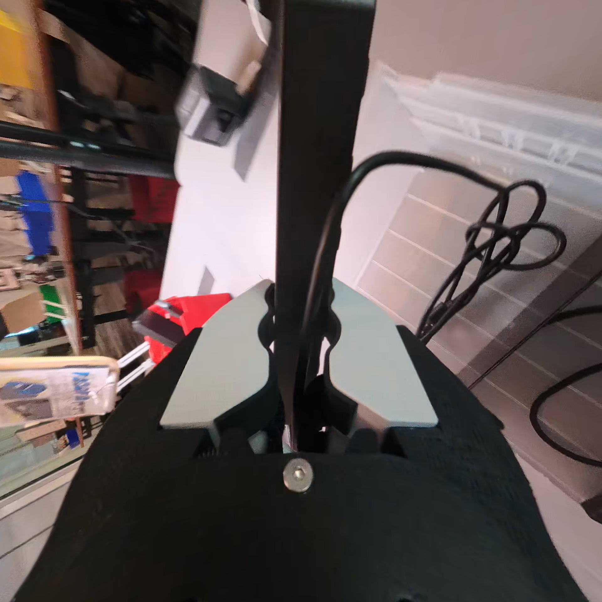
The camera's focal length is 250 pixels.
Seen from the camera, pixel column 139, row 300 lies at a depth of 2.4 m.
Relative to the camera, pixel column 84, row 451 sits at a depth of 4.1 m.
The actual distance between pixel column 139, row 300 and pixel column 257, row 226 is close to 2.5 m.
